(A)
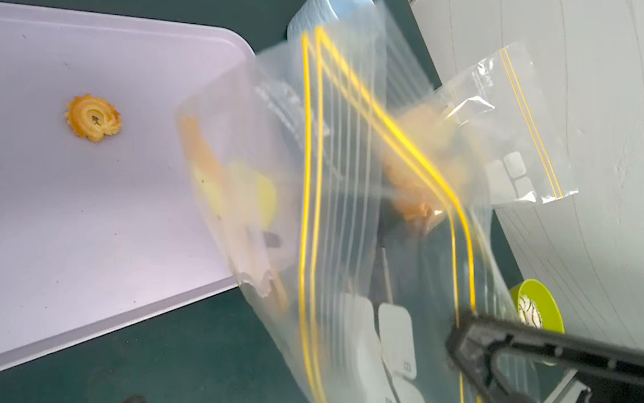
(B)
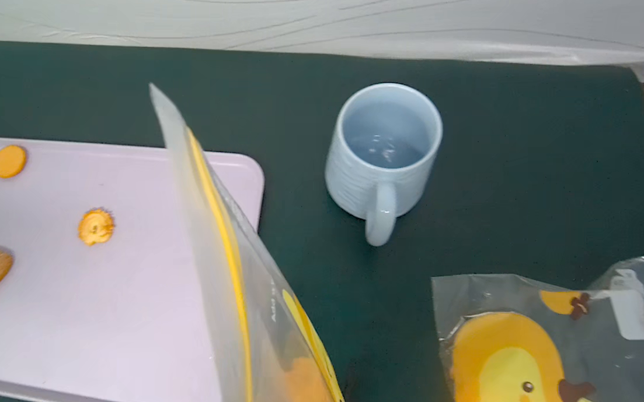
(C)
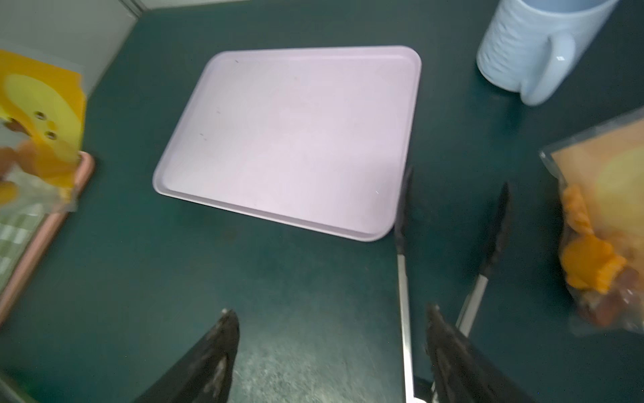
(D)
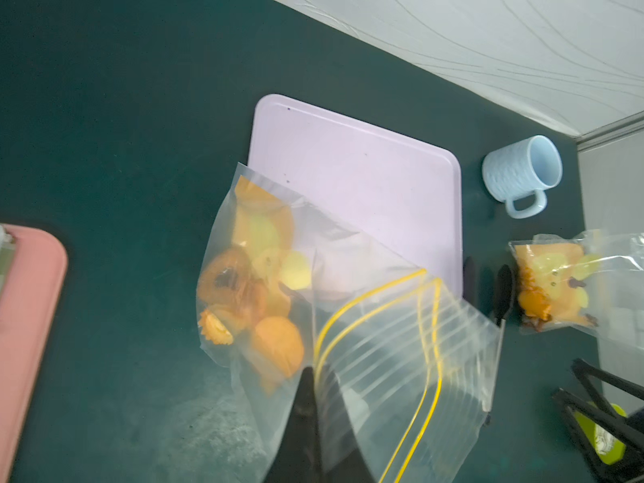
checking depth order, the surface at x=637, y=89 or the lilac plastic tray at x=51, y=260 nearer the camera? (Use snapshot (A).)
the lilac plastic tray at x=51, y=260
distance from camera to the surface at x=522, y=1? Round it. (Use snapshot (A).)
65 centimeters
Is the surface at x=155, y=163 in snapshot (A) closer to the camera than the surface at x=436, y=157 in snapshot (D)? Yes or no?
yes
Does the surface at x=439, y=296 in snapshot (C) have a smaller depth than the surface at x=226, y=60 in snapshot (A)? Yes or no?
yes
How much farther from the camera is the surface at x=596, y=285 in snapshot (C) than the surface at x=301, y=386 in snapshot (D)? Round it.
9 centimeters
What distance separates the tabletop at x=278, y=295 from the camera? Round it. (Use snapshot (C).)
26 centimeters
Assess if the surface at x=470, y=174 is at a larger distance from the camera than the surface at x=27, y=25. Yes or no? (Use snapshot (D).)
yes
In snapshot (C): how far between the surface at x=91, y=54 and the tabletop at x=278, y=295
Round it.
74 centimeters
